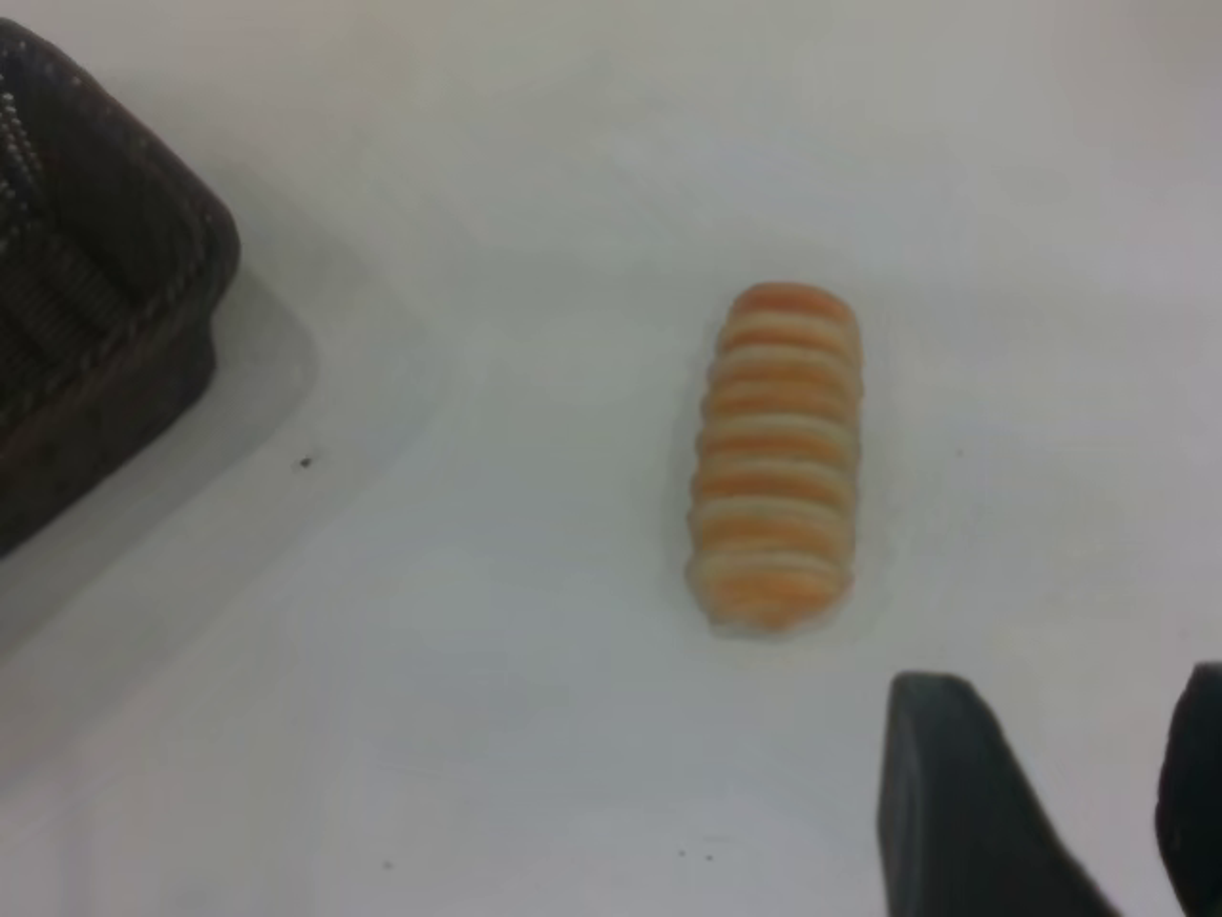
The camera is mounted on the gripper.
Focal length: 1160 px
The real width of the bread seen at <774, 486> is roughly 61 mm.
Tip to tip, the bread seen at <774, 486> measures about 144 mm.
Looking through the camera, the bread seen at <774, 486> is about 433 mm away.
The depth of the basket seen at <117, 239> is 498 mm.
